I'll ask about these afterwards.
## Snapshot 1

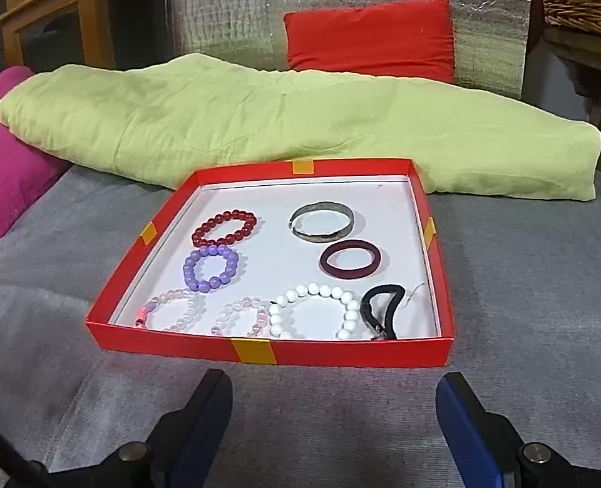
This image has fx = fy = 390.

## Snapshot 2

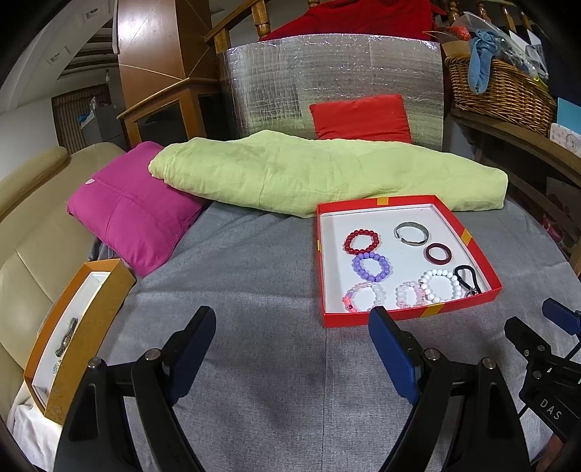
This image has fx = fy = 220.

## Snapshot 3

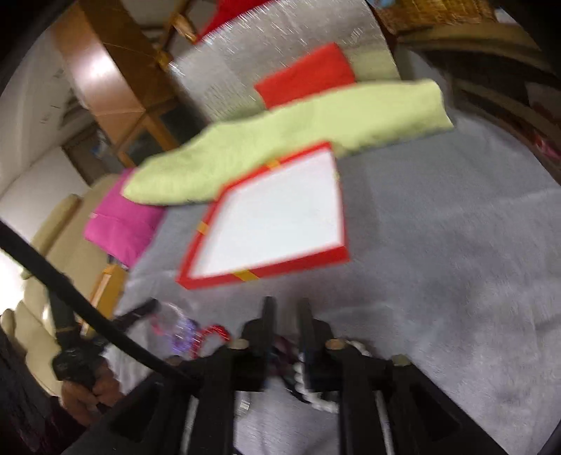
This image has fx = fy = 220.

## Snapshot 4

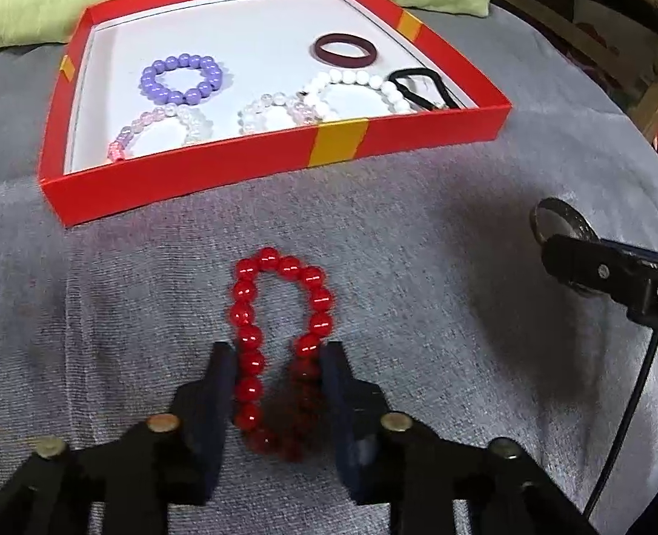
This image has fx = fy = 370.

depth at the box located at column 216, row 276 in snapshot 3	28 centimeters
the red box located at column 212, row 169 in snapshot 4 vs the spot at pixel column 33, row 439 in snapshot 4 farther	The red box located at column 212, row 169 in snapshot 4
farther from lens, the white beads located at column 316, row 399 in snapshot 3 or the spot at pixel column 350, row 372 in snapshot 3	The white beads located at column 316, row 399 in snapshot 3
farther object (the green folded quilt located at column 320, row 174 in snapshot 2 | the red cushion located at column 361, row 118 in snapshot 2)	The red cushion
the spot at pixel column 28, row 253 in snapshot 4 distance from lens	13 centimeters
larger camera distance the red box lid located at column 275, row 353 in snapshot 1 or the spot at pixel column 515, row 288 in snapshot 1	The spot at pixel column 515, row 288 in snapshot 1
